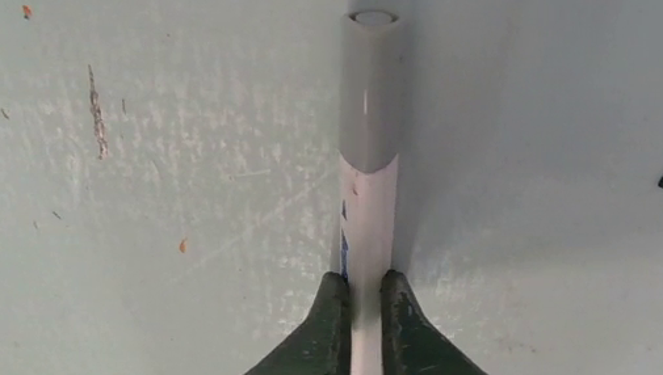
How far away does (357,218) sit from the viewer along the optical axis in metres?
0.130

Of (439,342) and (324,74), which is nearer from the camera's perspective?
(439,342)

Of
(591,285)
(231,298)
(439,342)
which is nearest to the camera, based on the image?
(439,342)

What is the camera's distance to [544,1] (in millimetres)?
104

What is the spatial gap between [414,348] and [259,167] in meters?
0.063

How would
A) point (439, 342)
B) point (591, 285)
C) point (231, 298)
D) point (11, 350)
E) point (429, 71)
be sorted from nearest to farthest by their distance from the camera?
point (439, 342)
point (429, 71)
point (591, 285)
point (231, 298)
point (11, 350)

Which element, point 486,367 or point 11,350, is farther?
point 11,350

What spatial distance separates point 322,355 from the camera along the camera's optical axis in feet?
0.292

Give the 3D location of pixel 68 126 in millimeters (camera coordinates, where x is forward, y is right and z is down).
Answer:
(137, -61, -14)

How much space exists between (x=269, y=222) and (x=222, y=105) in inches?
1.30

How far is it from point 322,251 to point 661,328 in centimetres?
9.4

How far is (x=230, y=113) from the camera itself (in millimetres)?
128

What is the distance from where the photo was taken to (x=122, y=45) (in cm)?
12.3

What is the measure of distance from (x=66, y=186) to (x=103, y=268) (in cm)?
2.8

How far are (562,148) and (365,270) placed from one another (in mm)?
54

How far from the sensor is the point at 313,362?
0.087m

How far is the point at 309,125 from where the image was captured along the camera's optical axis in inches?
5.00

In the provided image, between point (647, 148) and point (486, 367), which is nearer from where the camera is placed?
point (647, 148)

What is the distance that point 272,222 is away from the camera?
14.5cm

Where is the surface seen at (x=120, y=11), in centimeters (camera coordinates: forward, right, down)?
(11.9, -4.3, -3.6)

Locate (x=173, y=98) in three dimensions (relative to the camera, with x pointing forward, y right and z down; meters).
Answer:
(0.129, -0.035, -0.019)

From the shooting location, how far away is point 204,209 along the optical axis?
0.478 feet

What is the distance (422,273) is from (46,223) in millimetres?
102
